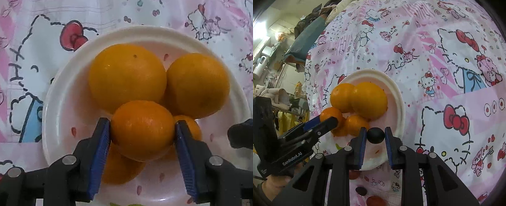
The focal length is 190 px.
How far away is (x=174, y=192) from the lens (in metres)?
0.164

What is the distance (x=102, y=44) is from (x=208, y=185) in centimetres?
14.5

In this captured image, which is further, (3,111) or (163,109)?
(3,111)

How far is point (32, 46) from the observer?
0.173m

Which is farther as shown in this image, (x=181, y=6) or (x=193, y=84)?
(x=181, y=6)

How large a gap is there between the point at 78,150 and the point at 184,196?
122 millimetres

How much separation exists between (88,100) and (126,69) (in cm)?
5.2

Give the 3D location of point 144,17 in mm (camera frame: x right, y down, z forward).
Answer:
(19, -97, 200)

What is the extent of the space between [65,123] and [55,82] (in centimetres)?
3.6

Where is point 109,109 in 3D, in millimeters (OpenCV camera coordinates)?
(-13, 5, 150)

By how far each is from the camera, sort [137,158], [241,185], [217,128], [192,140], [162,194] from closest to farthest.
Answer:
[241,185] < [192,140] < [137,158] < [162,194] < [217,128]

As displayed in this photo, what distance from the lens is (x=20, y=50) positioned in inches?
6.51

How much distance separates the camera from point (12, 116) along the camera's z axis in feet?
0.469

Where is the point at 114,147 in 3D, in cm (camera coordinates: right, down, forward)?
(-0.8, 2.9, 12.4)

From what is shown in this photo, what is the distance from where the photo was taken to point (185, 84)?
0.147m

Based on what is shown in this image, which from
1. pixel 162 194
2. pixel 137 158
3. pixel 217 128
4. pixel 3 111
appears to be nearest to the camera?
pixel 137 158

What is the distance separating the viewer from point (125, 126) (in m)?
0.110

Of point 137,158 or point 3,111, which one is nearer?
point 137,158

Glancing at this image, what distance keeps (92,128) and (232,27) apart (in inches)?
8.76

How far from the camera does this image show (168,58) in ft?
0.627

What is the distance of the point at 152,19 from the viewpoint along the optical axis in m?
0.200

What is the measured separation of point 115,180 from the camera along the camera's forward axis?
13.9 cm

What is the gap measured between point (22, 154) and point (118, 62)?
4.36 inches
